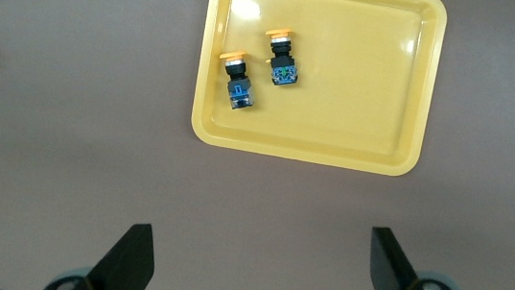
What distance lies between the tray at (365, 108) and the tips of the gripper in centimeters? Approx. 41.5 centimetres
